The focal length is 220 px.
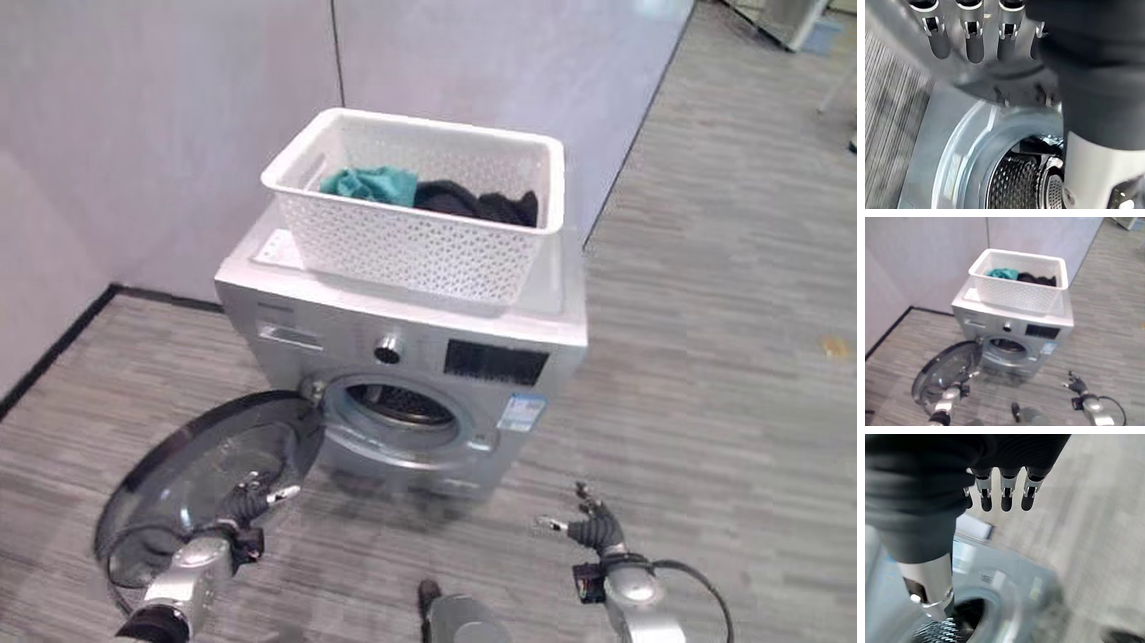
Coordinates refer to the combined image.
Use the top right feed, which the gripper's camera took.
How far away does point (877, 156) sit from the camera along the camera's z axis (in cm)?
57.7

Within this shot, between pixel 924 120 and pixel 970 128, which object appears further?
pixel 924 120

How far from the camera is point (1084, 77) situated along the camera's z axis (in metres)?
0.059

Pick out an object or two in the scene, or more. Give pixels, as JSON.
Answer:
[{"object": "ribbed drum", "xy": [1020, 205]}]

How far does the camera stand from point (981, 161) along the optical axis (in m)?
0.465

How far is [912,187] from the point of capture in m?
0.571

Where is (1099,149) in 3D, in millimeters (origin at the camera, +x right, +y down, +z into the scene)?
(29, 14, 69)

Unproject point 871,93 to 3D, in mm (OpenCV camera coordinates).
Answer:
(-354, -30, 572)

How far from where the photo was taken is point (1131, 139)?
0.063 m

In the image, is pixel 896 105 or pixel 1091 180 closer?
pixel 1091 180

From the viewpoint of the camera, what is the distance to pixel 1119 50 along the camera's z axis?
5.2cm

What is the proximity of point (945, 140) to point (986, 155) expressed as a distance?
0.394 ft

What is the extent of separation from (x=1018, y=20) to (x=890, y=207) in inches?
25.56

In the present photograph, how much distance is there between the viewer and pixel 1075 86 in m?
0.063

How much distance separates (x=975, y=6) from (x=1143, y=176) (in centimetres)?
12.5

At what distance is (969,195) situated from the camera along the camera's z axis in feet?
1.486

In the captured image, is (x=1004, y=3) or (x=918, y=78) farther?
(x=918, y=78)
